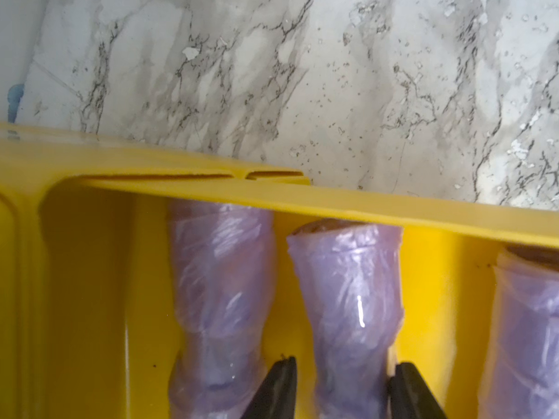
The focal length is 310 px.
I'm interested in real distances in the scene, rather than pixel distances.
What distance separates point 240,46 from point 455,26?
13.8cm

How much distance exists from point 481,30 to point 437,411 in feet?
0.577

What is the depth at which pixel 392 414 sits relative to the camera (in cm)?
8.5

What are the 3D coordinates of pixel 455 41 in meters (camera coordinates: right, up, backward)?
(0.099, 0.089, -0.155)

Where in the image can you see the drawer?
(372,203)

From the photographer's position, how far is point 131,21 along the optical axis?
255mm

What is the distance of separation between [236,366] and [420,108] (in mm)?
155

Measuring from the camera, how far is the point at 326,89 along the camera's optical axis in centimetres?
19.3

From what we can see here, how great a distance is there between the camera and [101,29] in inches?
10.61

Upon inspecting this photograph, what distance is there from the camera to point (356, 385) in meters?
0.090

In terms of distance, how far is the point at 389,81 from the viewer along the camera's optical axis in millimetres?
175

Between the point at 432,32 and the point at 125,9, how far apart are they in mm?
227

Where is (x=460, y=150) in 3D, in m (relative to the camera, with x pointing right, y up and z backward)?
(0.105, 0.032, -0.161)

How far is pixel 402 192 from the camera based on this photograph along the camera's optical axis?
18.0 cm

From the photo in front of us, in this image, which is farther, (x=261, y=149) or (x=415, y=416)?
(x=261, y=149)

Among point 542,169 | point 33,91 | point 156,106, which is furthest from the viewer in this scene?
point 33,91

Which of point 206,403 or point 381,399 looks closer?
point 381,399

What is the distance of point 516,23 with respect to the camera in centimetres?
14.1
